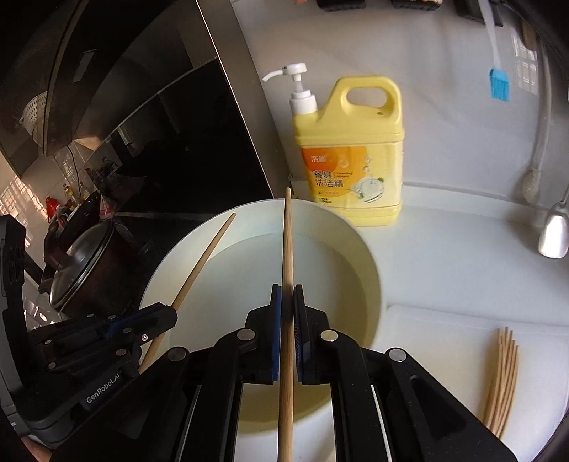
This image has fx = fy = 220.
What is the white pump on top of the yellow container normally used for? Dispensing liquid
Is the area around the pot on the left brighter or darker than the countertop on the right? Darker
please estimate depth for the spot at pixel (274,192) Approx. 359 millimetres
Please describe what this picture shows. A black gripper reaches over a white counter, in front of a large white round plate or bowl, with one wooden stick near its jaws and another leaning in the plate or bowl. A yellow jug with a white pump stands behind it, and more wooden sticks lie to the right. A dark glossy panel and a cluttered area with a pot are on the left.
